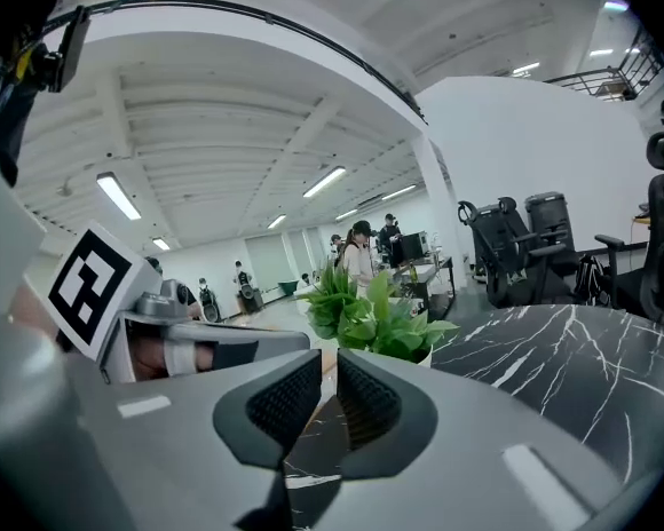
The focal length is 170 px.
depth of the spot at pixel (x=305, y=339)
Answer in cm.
15.3
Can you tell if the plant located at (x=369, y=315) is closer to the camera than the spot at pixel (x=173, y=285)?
nope
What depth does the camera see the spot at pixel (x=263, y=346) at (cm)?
13.2
